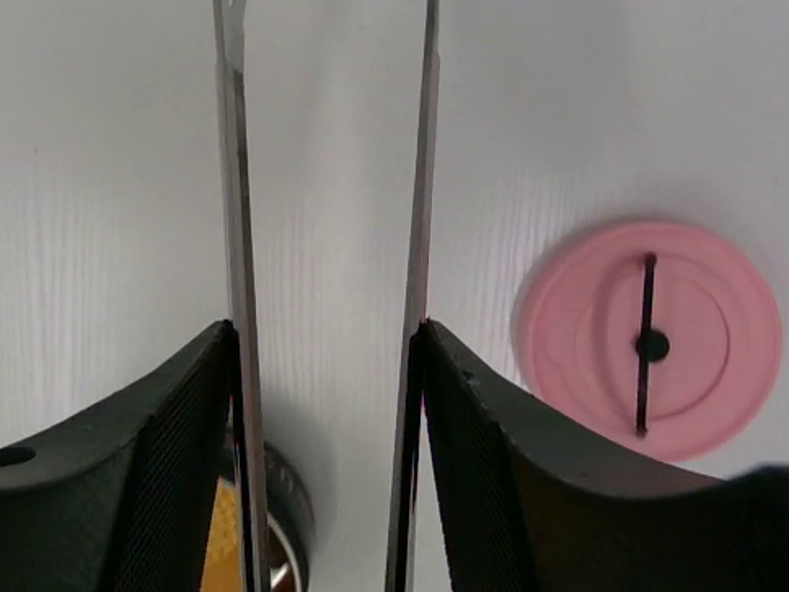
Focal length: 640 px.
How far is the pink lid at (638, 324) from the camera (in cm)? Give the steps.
Physical span ~ 12.9 cm
Opposite edges: (540, 275), (770, 391)
Span in pixels = sqrt((770 - 540)**2 + (391 - 275)**2) = 258 px
Depth = focal length * physical span / span in pixels = 640 * 12.9 / 258 = 32.0 cm
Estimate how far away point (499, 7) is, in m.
0.316
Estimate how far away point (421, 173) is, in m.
0.327
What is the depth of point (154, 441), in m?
0.082
